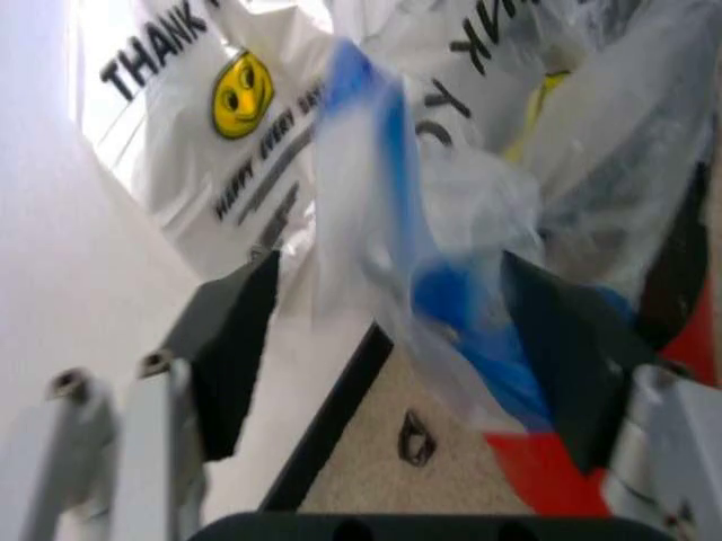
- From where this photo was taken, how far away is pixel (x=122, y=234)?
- Approx. 38.4 cm.
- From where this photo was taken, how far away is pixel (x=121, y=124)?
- Approx. 36.1 cm.
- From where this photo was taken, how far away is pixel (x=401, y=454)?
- Approx. 45.7 cm.
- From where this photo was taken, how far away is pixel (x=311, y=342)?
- Approx. 51.4 cm.
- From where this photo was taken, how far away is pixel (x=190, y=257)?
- Approx. 39.7 cm.
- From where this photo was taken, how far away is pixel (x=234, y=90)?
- Approx. 43.3 cm.
